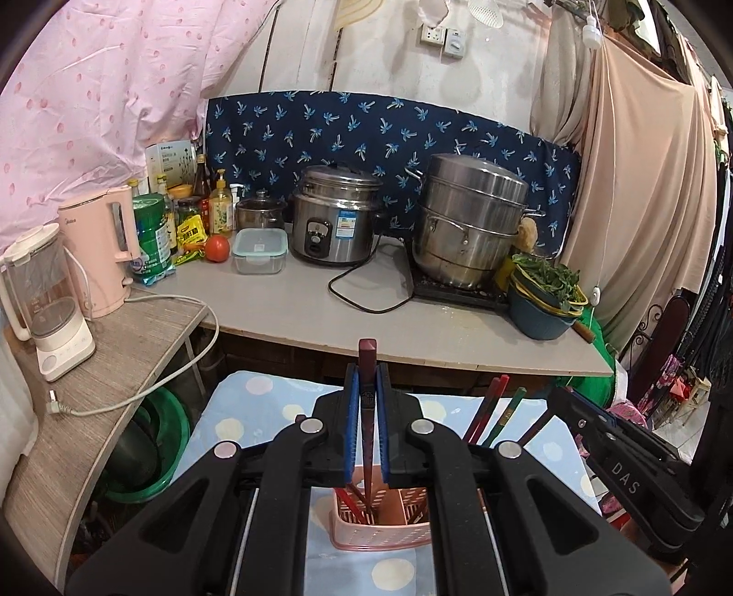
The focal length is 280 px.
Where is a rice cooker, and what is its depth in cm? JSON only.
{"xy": [337, 206], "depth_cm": 68.8}
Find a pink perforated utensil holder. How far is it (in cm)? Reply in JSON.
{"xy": [342, 528], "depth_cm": 18.7}
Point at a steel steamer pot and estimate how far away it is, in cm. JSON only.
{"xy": [472, 201], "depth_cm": 58.8}
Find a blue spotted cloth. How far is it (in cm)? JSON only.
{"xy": [250, 406], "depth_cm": 41.1}
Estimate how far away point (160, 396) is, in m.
0.523
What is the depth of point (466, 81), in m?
0.800
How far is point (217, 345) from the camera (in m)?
0.693
